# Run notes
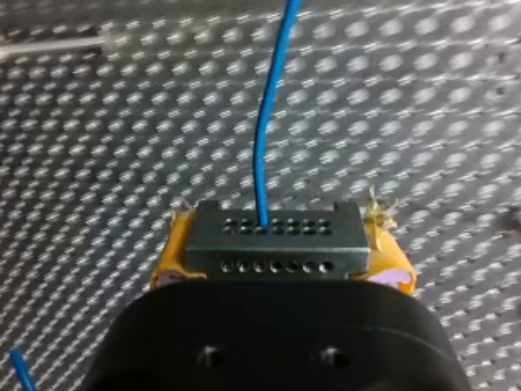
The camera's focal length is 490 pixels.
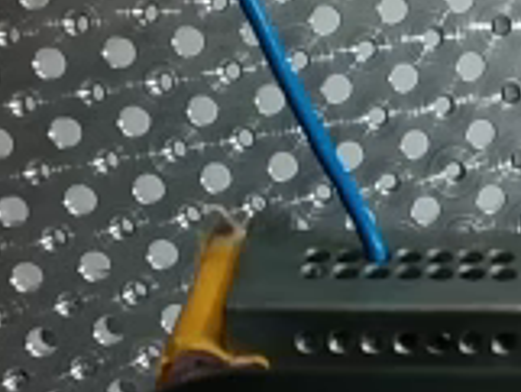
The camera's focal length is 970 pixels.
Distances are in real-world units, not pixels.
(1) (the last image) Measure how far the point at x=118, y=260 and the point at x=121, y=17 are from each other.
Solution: 73 mm
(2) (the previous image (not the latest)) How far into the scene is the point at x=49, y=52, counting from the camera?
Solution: 369 mm
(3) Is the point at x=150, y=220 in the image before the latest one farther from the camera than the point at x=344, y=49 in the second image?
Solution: Yes
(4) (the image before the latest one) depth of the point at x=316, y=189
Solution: 340 mm
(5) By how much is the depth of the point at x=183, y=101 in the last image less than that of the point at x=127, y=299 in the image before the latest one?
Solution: 128 mm
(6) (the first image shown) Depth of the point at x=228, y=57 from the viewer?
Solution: 328 mm
